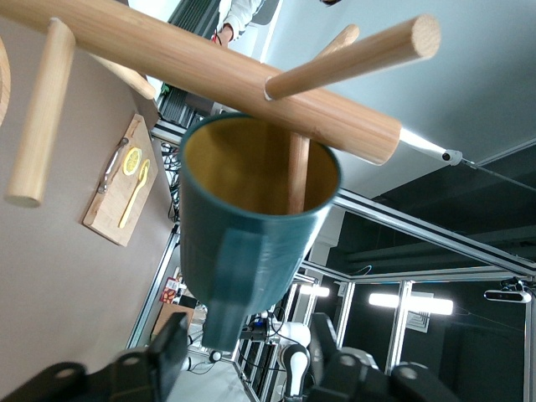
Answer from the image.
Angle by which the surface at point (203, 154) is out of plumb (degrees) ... 60°
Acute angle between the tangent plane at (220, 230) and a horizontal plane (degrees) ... 81°
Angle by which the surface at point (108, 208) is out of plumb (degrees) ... 89°
